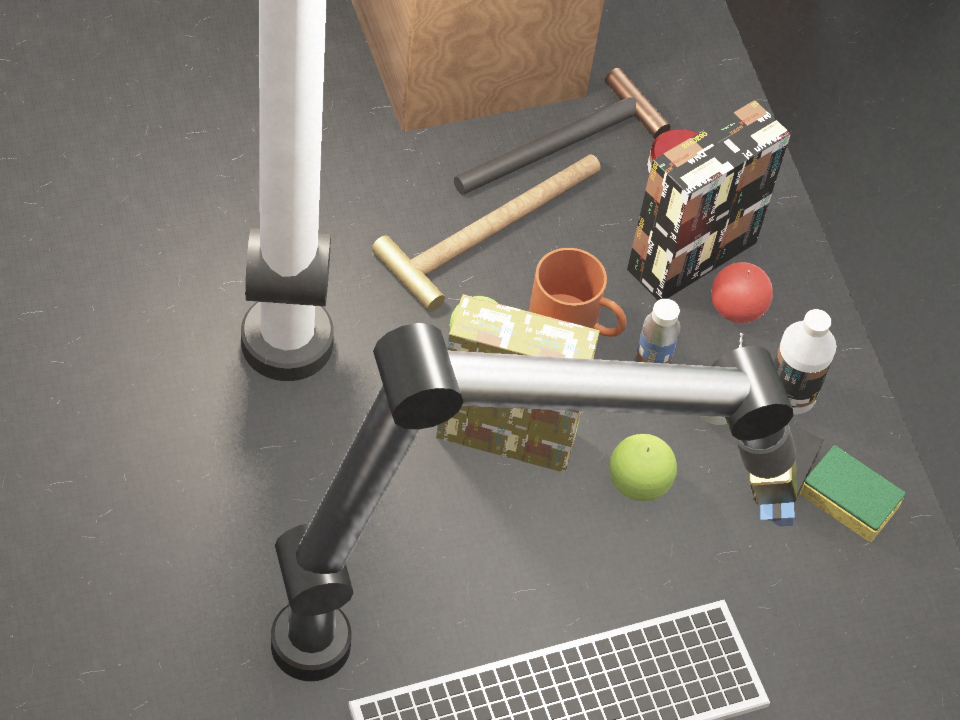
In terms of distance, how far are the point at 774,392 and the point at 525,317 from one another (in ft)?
1.069

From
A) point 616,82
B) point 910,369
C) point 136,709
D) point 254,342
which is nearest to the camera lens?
point 136,709

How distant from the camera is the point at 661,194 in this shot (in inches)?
96.92

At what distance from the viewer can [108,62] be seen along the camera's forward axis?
273.2cm

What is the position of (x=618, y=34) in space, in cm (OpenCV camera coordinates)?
(18.5, -43.5, 283.5)

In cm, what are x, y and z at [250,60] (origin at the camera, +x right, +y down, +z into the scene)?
(-29.8, -38.8, 275.5)

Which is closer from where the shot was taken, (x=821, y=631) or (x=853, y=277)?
(x=821, y=631)

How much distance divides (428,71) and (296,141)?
510mm

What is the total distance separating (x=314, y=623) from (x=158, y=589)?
21.8 cm

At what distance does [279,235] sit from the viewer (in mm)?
2283

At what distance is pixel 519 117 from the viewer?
2739 millimetres

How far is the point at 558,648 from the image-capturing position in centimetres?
229.8

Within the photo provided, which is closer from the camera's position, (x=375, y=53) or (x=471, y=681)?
(x=471, y=681)

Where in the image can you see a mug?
(573, 290)

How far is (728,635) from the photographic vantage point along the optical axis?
232.1 centimetres

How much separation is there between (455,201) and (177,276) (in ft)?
1.185

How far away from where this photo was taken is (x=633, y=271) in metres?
2.603

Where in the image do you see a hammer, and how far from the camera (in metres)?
[571,133], 2.699 metres

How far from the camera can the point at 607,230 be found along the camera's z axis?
8.682 ft
